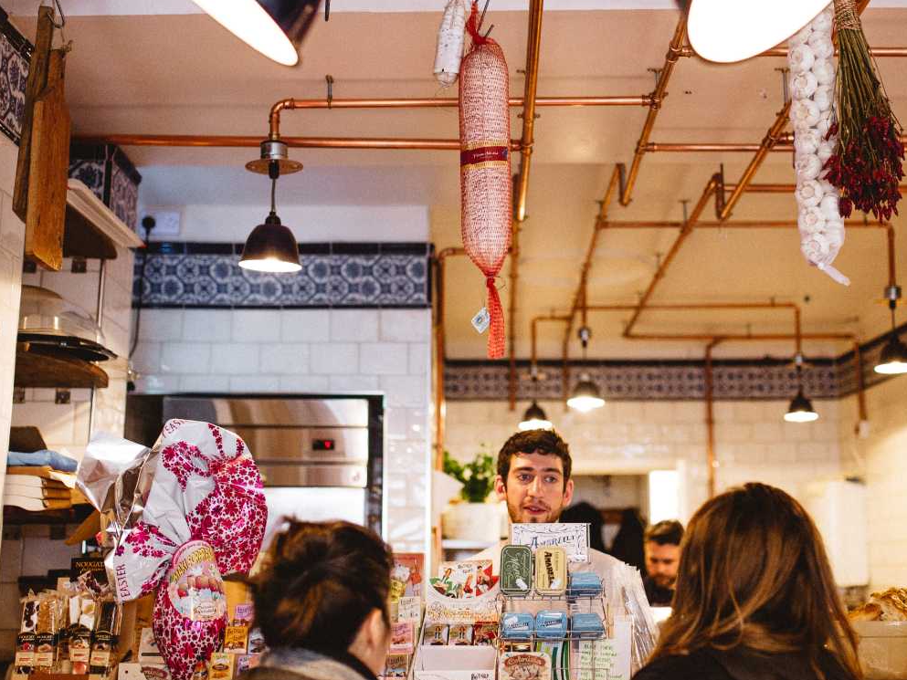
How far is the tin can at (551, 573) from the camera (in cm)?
330.3
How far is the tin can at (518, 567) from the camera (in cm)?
329.7
